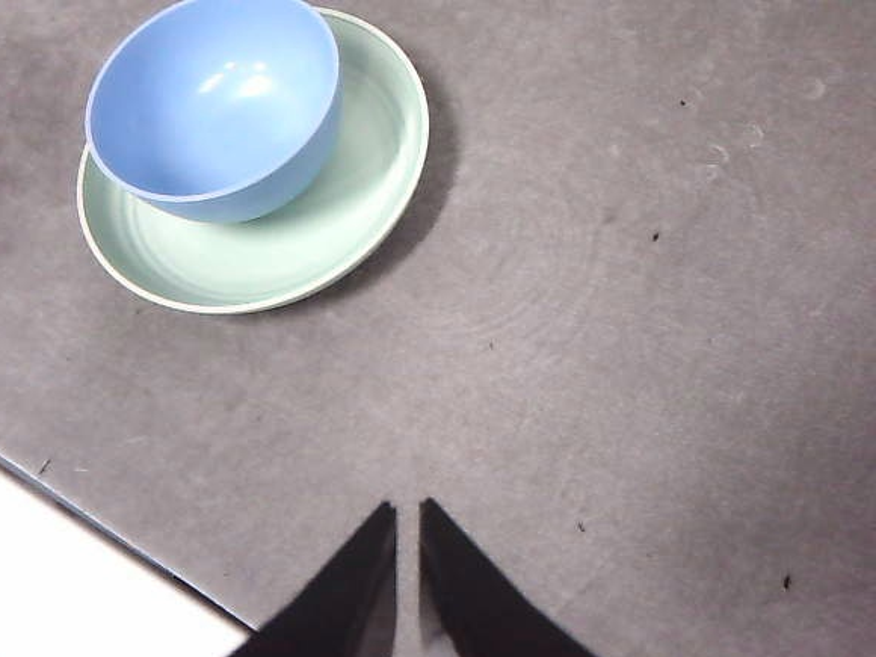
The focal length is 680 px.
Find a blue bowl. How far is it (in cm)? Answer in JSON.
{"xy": [213, 121], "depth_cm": 40.4}
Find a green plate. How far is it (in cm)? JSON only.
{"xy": [266, 263], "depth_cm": 36.8}
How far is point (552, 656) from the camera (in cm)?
7.4
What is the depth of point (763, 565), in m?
0.279
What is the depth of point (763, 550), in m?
0.281
